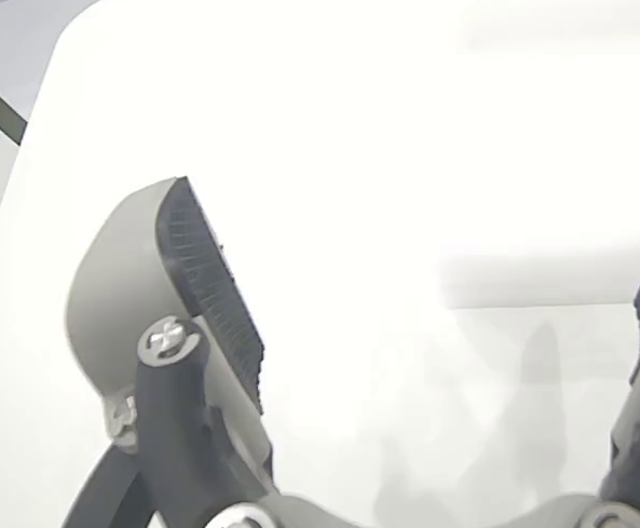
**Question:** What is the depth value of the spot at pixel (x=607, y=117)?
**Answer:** 20.8 centimeters.

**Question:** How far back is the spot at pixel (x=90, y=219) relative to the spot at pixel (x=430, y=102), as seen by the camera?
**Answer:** 4.5 centimeters.

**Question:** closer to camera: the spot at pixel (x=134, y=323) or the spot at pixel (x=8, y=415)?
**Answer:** The spot at pixel (x=134, y=323).

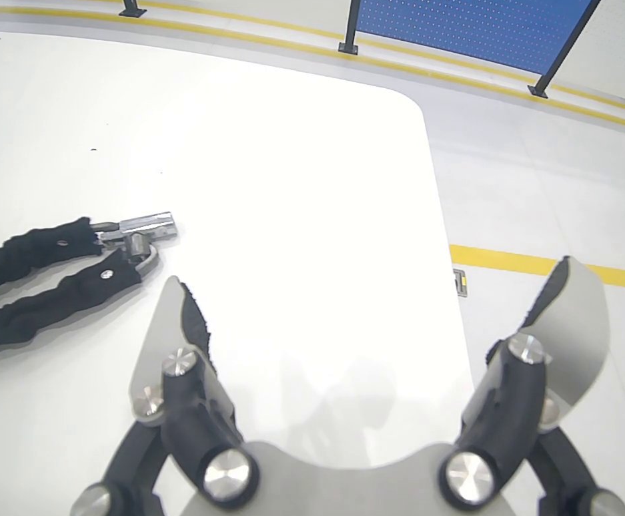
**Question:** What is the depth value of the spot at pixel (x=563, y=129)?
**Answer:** 190.1 centimeters.

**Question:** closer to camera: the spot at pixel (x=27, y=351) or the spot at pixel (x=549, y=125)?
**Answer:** The spot at pixel (x=27, y=351).

